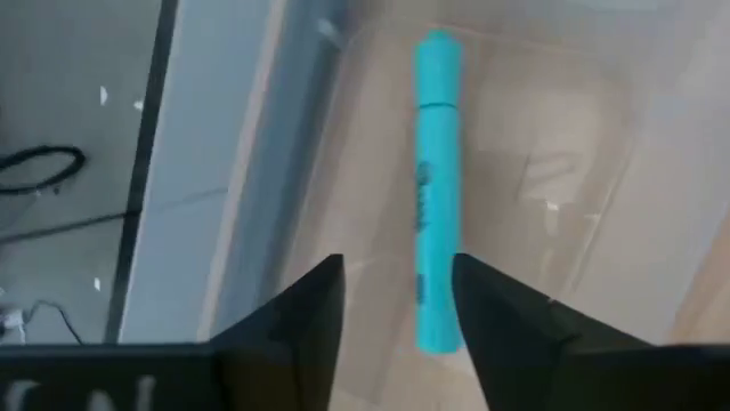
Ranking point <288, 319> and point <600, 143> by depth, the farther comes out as point <600, 143>.
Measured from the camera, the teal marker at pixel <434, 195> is 4.8 inches away.
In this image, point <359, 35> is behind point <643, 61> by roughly 1.0 inches.
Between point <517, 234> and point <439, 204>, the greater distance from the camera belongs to point <517, 234>.
